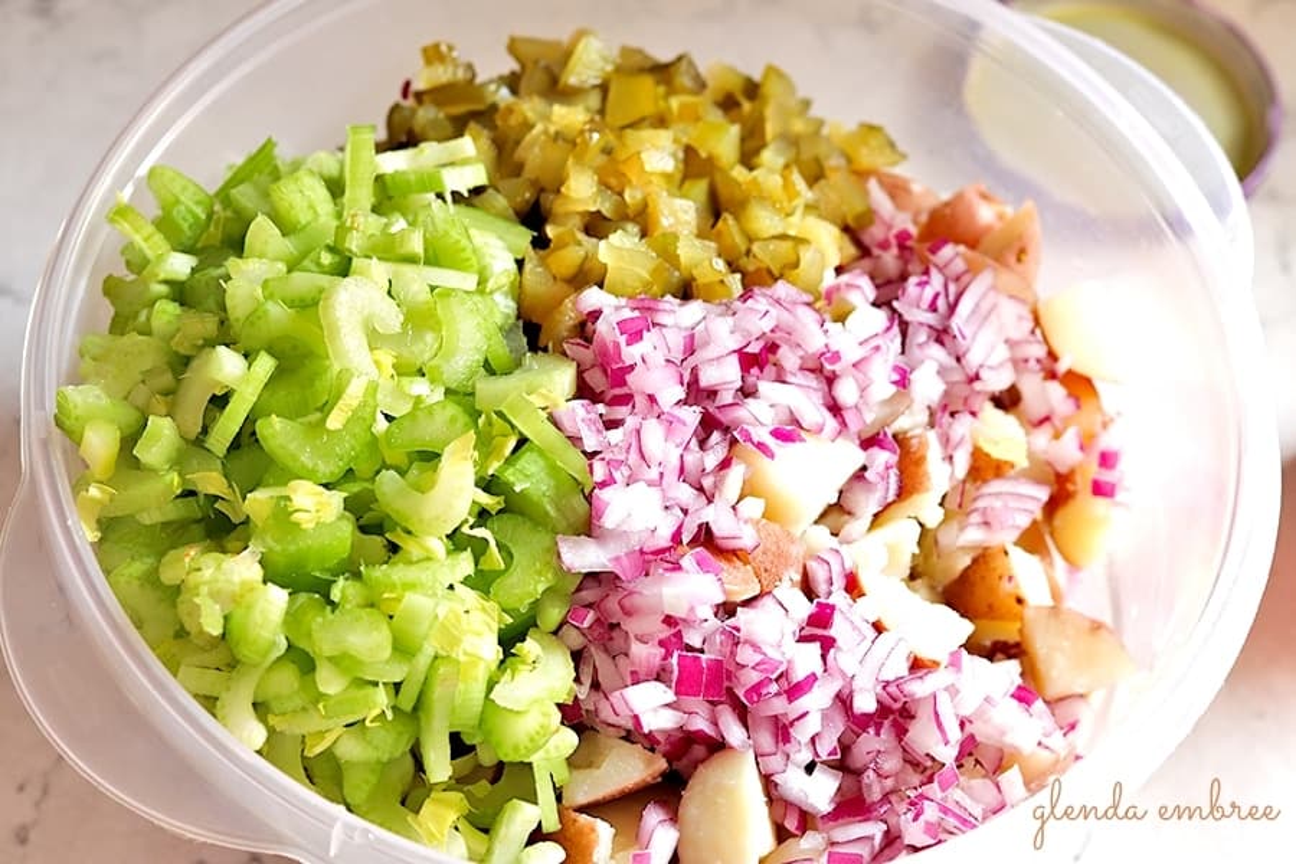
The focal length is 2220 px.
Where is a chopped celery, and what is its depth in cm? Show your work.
Pixel: (437, 719)
Opposite edges: (434, 782), (441, 657)
Apparent size = √((441 − 434)² + (782 − 657)²) = 125 px
Physical size ≈ 2.4 cm
Depth = focal length × physical size / apparent size = 2220 × 2.4 / 125 = 42.6 cm
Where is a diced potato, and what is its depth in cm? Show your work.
Pixel: (799, 478)
Opposite edges: (743, 493), (863, 461)
Apparent size = √((863 − 743)² + (493 − 461)²) = 124 px
Physical size ≈ 2.6 cm
Depth = focal length × physical size / apparent size = 2220 × 2.6 / 124 = 46.5 cm
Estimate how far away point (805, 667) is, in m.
0.442
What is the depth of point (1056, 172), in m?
0.547
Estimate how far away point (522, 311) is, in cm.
48.2
